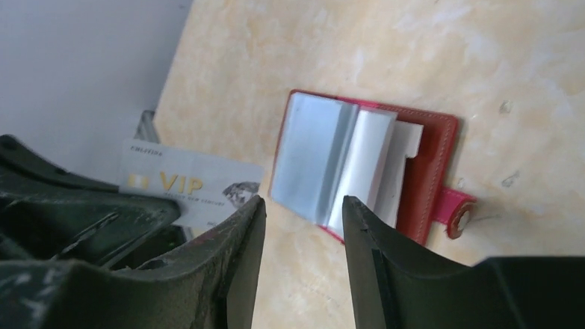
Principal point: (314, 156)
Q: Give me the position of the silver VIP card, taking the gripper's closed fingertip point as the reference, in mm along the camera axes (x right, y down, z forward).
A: -62, -4, 59
